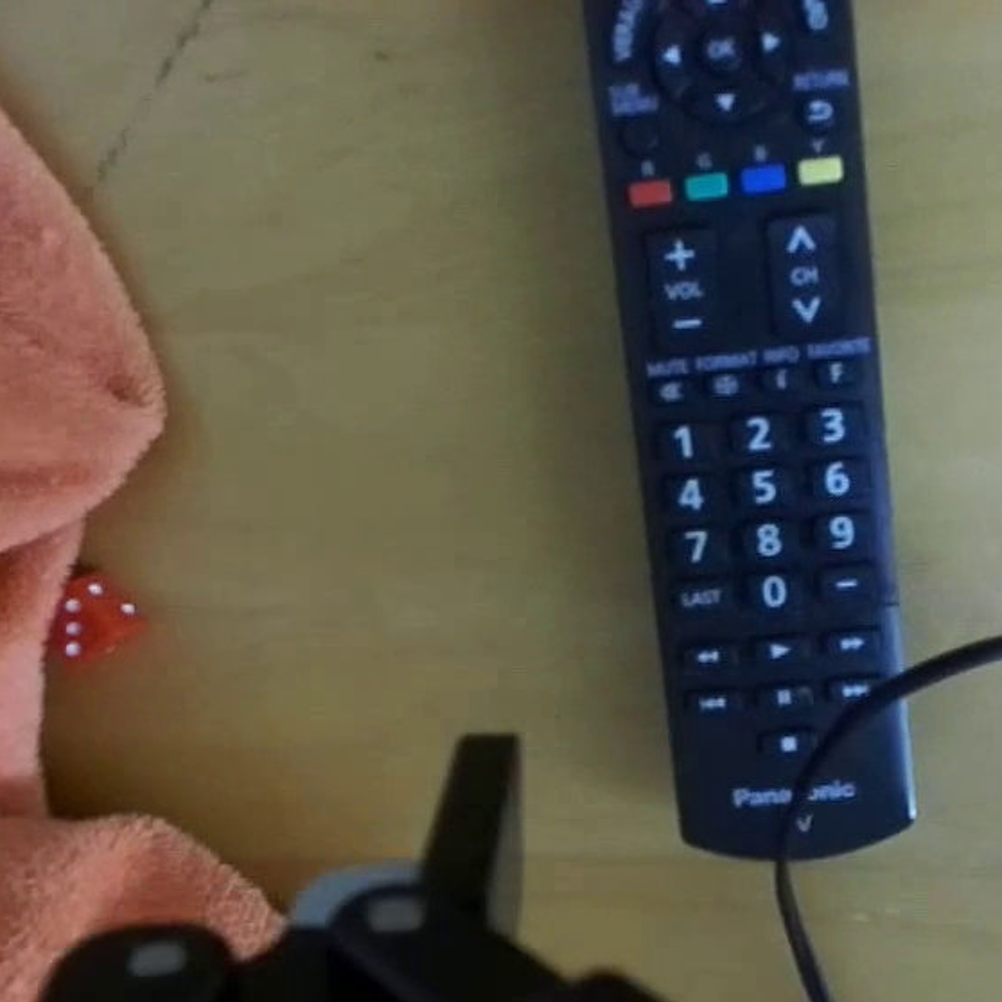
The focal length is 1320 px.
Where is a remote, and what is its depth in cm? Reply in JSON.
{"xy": [765, 451], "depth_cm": 25.7}
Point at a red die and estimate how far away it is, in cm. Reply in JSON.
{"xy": [96, 616], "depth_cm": 29.4}
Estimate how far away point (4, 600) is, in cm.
27.7
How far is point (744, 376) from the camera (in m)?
0.25
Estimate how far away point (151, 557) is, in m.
0.30
